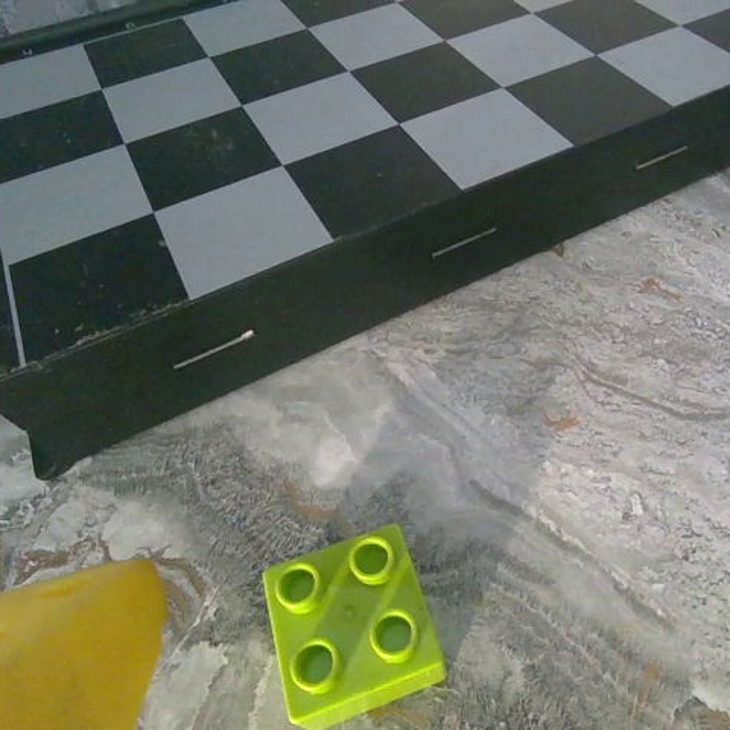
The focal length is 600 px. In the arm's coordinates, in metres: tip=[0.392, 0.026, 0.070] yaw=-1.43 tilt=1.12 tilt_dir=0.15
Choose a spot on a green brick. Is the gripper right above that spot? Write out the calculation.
Green brick: pixel (358, 647)
Where the gripper would land: (461, 668)
Gap right in the image ≈ -0.020 m
Gap up in the image ≈ 0.000 m
Image right, in the arm's axes = (cos(yaw), sin(yaw)) = (cos(-1.43), sin(-1.43)) = (0.140, -0.990)
Image up, in the arm's axes = (-sin(yaw), cos(yaw)) = (0.990, 0.140)
Move = gap right * image right + gap up * image up = -0.020 * (0.140, -0.990) + 0.000 * (0.990, 0.140) = (-0.003, 0.020) m
Target = tip + move = (0.392, 0.026) + (-0.003, 0.020) = (0.389, 0.046) m
Distance to move = sqrt((-0.003)^2 + 0.020^2) = 0.02022 m
Lined up (within 0.02 m)? 0.02022 >= 0.02, so no
